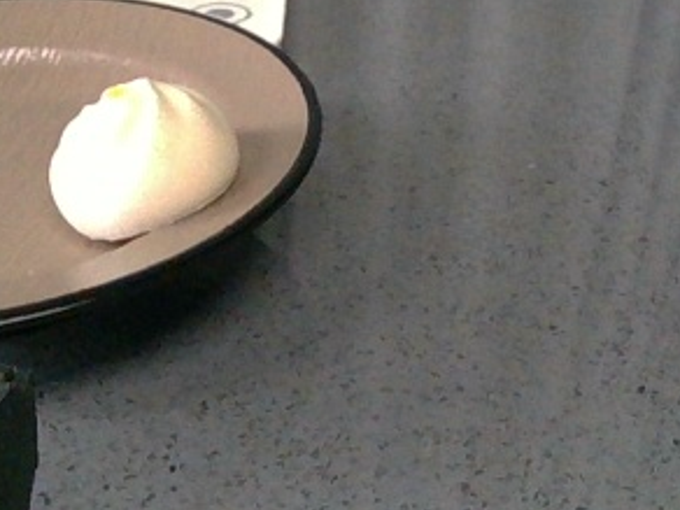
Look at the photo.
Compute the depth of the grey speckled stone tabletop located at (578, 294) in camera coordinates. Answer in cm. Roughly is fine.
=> 31 centimeters.
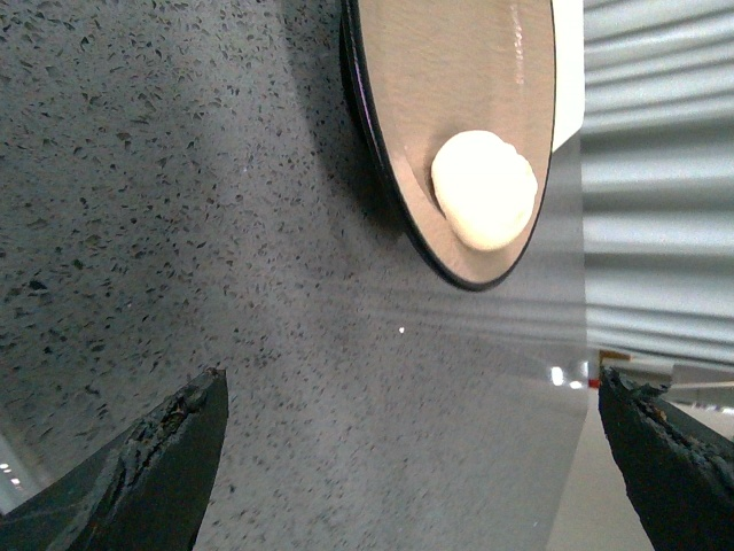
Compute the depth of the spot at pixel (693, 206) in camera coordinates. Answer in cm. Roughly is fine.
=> 60 centimeters.
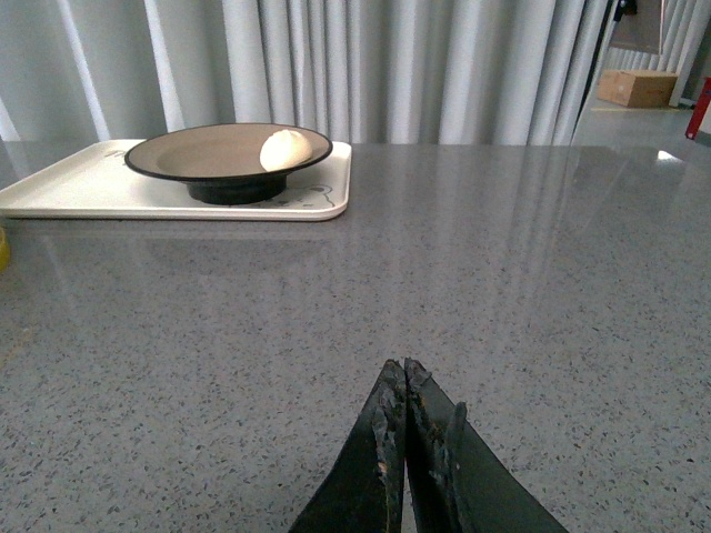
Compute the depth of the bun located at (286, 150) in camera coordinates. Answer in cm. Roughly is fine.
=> 47 centimeters.
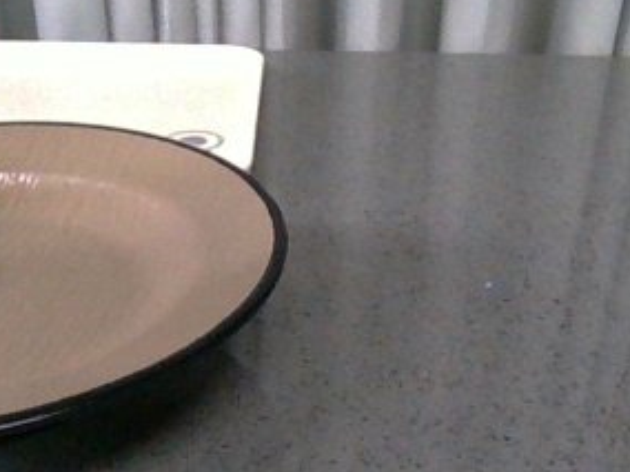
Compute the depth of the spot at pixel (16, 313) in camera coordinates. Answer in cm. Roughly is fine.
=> 31 centimeters.
